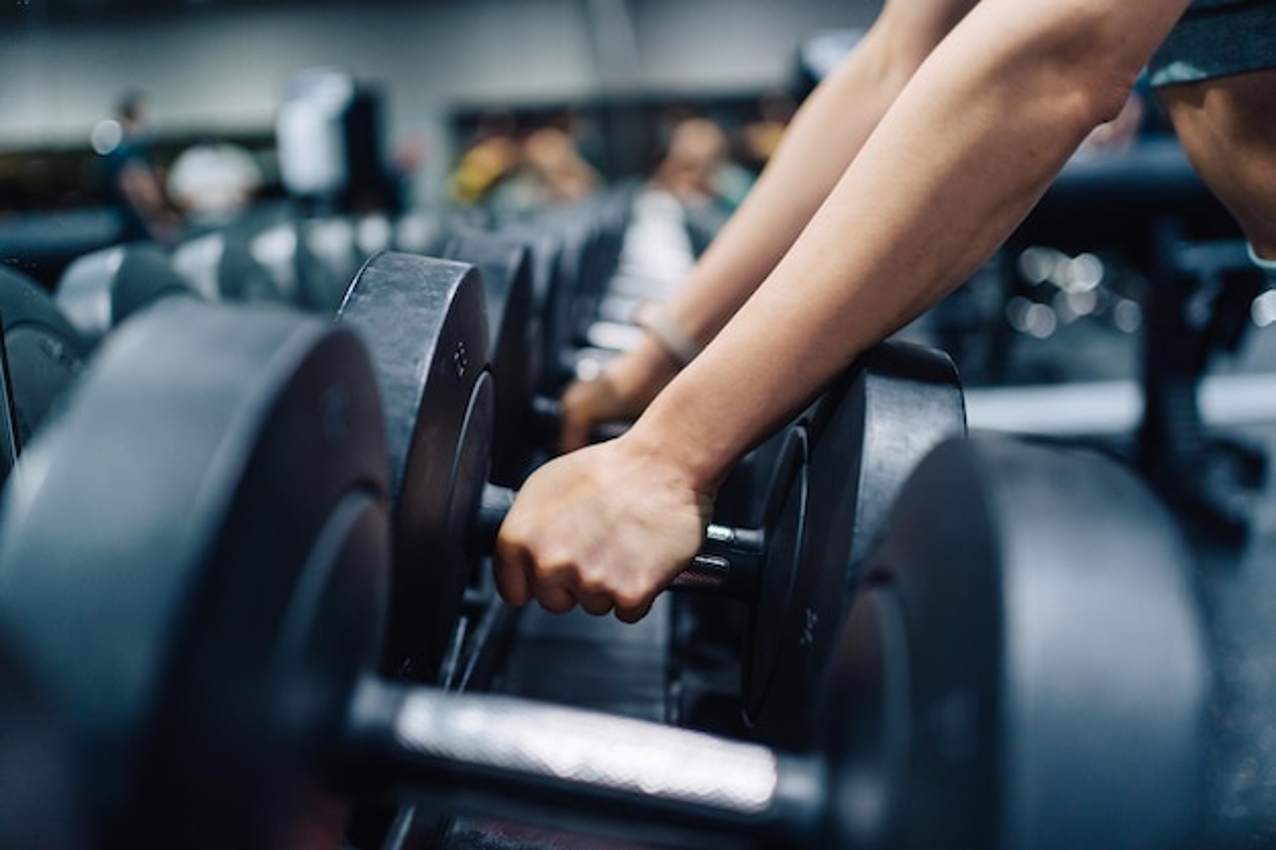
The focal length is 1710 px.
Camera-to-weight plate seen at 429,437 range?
93.5 centimeters or so.

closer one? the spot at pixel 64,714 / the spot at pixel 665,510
It's the spot at pixel 64,714.

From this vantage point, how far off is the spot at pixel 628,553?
The camera is 98.4 centimeters from the spot at pixel 628,553.

